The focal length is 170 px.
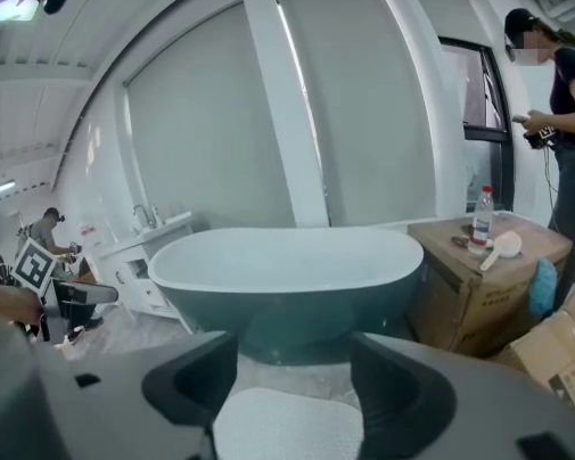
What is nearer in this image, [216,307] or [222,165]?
[216,307]

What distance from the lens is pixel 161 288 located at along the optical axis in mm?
574

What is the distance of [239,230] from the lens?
1192 millimetres

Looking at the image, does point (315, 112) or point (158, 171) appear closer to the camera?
point (315, 112)

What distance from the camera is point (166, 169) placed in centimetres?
140.4

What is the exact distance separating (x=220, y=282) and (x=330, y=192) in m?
0.96

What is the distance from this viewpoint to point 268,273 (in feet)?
3.58

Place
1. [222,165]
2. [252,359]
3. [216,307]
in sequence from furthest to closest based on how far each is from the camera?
[222,165] → [252,359] → [216,307]

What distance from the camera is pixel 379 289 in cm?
44.7

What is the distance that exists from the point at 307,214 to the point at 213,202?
2.666ft

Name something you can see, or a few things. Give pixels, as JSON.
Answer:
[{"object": "cardboard boxes", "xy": [485, 290]}]

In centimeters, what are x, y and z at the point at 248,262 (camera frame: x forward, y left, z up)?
(111.8, 25.9, -21.4)

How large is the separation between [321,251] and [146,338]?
1607 millimetres

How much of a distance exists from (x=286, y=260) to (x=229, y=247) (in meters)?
0.40

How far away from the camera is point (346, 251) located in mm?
948

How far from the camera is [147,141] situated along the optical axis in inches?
54.11

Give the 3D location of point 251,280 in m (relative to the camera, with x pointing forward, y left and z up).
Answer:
(1.087, 0.241, -0.331)

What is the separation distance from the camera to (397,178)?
104.0 cm
